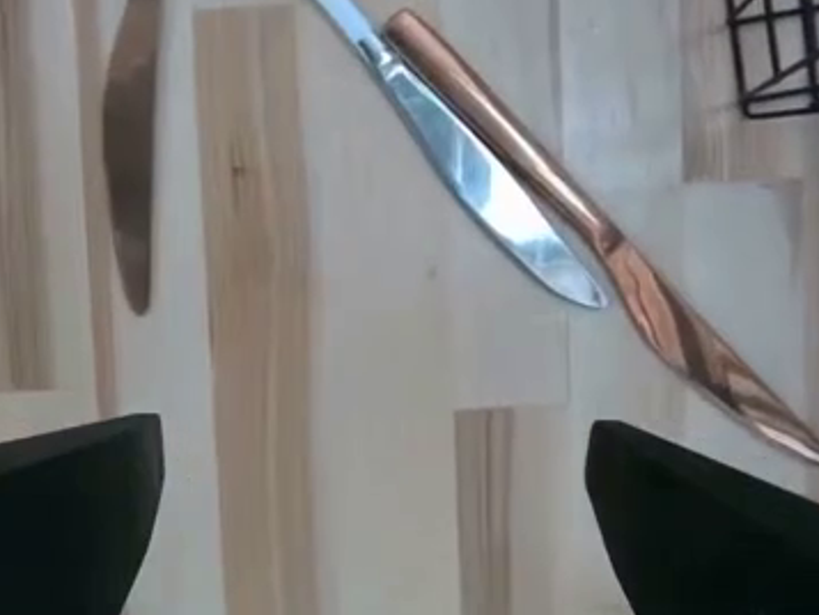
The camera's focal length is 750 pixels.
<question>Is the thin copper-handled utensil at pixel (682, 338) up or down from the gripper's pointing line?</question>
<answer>down</answer>
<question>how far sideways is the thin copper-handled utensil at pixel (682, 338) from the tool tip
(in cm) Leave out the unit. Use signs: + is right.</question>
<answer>12.8</answer>
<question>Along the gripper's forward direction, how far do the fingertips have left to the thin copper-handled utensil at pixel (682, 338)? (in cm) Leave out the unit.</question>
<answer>16.1</answer>
